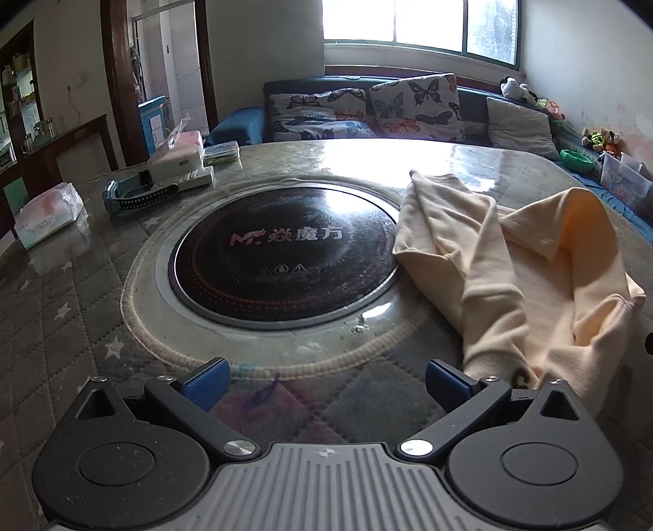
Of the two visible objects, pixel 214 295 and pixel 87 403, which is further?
pixel 214 295

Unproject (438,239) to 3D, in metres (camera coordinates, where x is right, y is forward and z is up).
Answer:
(0.100, 0.263, 0.044)

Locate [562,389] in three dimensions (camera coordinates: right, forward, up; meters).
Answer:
(0.075, 0.072, -0.032)

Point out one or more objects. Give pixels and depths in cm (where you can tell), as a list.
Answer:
- cream-yellow garment [514,278]: 19.3 cm
- watch [139,194]: 36.8 cm
- round black hotplate [282,253]: 27.5 cm
- tissue pack [49,215]

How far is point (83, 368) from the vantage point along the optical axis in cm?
17.4

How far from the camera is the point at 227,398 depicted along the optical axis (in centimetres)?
16.5

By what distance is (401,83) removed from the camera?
1564 mm

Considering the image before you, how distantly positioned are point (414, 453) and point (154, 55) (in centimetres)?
470.3

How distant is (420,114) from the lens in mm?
1643

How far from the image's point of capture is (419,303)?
22.2 centimetres

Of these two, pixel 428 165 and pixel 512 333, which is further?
pixel 428 165

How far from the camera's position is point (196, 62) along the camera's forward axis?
9.647 feet

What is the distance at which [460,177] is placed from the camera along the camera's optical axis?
0.405 metres

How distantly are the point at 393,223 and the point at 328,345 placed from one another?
0.171m

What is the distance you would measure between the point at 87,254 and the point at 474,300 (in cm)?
41.5

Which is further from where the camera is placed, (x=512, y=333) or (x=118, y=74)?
(x=118, y=74)

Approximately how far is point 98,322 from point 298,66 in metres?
2.081

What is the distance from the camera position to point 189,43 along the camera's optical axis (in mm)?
2757
